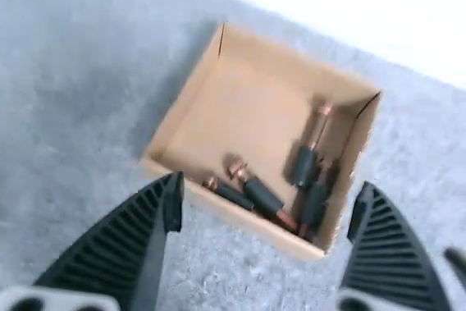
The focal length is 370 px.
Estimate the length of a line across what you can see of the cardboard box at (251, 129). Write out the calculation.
Physical size: about 15.5 cm
Endpoints: (179, 94), (352, 180)
Apparent size = sqrt((352 - 179)^2 + (180 - 94)^2) = 193 px
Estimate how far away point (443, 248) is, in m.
0.316
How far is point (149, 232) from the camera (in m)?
0.098
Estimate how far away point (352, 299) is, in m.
0.073
